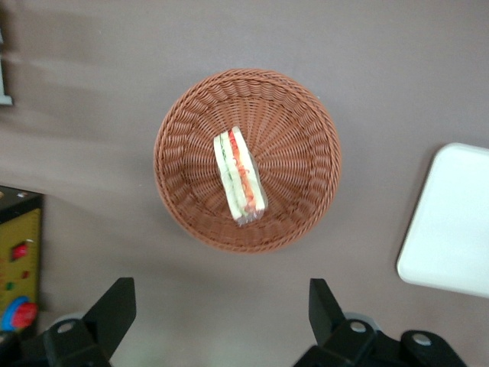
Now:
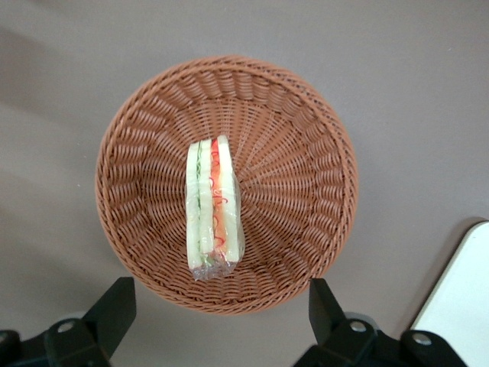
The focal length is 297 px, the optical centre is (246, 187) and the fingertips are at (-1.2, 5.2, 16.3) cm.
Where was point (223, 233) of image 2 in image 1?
[251, 192]
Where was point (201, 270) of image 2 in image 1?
[242, 218]
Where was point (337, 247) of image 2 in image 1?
[333, 188]
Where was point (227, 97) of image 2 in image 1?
[232, 97]
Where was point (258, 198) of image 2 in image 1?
[270, 165]
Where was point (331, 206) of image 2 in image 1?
[324, 160]
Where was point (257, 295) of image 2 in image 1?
[284, 234]
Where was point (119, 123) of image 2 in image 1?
[163, 134]
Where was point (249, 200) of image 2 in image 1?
[264, 168]
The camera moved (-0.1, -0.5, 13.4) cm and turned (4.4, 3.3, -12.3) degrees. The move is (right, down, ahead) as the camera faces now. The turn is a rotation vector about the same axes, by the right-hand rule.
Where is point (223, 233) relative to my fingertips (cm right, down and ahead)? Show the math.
Same point in image 1: (251, 192)
Lens distortion: small
Without the rotation = (251, 192) rotated by (-4.4, -3.3, 12.3) degrees = (230, 214)
Shift in y = 214 - 233 = -19 px
Pixels from centre = 214 - 187 = 27 px
Depth = (focal length · move down - pixels from centre · move ahead) / shift = (297 · (-0.5) - 27 · 13.4) / (-19) = (-148.5 - 361.8) / (-19) = -510.3 / (-19) = 26.9 cm
Right of the camera = (x - centre x) · depth / focal length = (223 - 246) · 26.9 / 297 = -2.1 cm
Down from the camera = (y - centre y) · depth / focal length = (233 - 187) · 26.9 / 297 = 4.2 cm
Offset = (right, down, depth) - fingertips = (-2.1, 4.2, 26.9) - (-1.2, 5.2, 16.3) = (-0.9, -1.0, 10.6) cm
Would closing now pinch that exact spot? no
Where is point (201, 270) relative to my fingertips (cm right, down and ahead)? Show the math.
Same point in image 1: (242, 218)
Lens distortion: small
Without the rotation = (242, 218) rotated by (-4.4, -3.3, 12.3) degrees = (216, 238)
Shift in y = 238 - 270 = -32 px
Pixels from centre = 238 - 187 = 51 px
Depth = (focal length · move down - pixels from centre · move ahead) / shift = (297 · (-0.5) - 51 · 13.4) / (-32) = (-148.5 - 683.4) / (-32) = -831.9 / (-32) = 26.0 cm
Right of the camera = (x - centre x) · depth / focal length = (201 - 246) · 26.0 / 297 = -3.9 cm
Down from the camera = (y - centre y) · depth / focal length = (270 - 187) · 26.0 / 297 = 7.3 cm
Offset = (right, down, depth) - fingertips = (-3.9, 7.3, 26.0) - (-1.2, 5.2, 16.3) = (-2.7, 2.1, 9.7) cm
Would closing now pinch that exact spot? no
